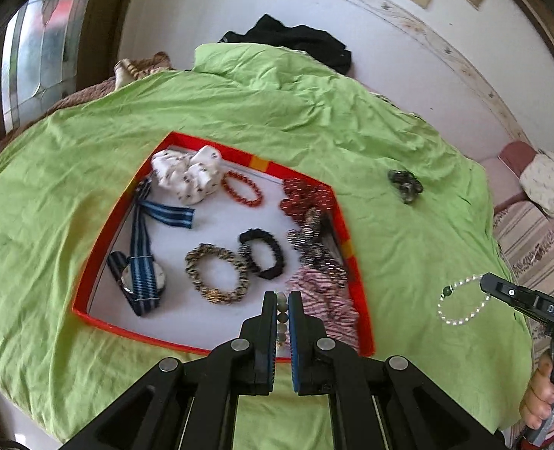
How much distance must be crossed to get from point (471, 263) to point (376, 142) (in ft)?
1.428

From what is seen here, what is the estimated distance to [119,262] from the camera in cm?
17.1

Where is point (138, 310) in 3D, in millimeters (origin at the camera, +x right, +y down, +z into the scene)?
(-109, 65, 149)

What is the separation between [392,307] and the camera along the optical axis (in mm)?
276

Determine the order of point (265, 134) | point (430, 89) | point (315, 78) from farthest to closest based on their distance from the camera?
1. point (430, 89)
2. point (315, 78)
3. point (265, 134)

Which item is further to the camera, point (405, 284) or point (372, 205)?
point (372, 205)

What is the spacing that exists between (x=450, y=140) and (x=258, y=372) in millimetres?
1178

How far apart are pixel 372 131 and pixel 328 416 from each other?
0.623 metres

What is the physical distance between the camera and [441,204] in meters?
0.598

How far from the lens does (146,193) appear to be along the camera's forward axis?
218 mm

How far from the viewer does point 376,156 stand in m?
0.579

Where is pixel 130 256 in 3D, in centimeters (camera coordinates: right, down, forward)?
(-13.2, 2.6, 17.9)

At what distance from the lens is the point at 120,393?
0.338 ft

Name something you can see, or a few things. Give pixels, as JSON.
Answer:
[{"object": "red tray", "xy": [353, 250]}]

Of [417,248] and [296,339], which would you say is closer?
[296,339]

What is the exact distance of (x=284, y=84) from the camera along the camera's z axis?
0.542 meters

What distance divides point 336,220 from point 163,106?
396mm

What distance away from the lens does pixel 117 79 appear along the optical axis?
37.5 cm
